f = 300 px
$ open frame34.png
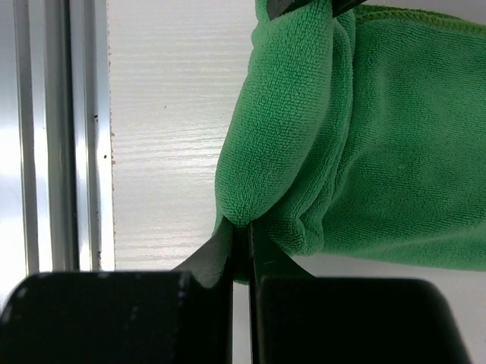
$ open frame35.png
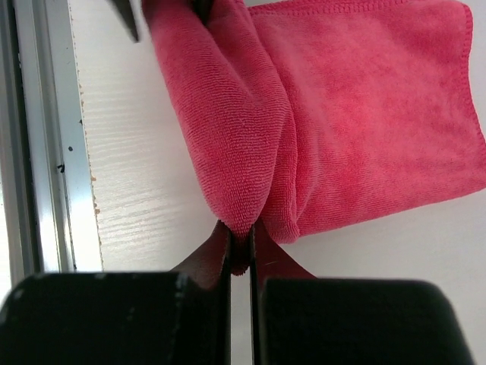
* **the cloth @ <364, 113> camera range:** 0.200 metres
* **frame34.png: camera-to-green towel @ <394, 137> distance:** 0.173 metres
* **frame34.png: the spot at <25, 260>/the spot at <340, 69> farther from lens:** The spot at <25, 260>
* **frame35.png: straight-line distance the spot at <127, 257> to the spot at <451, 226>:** 0.226 metres
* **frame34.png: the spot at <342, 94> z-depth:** 0.157 metres
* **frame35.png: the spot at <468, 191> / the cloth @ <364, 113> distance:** 0.100 metres
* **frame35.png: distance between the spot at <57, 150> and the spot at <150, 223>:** 0.079 metres
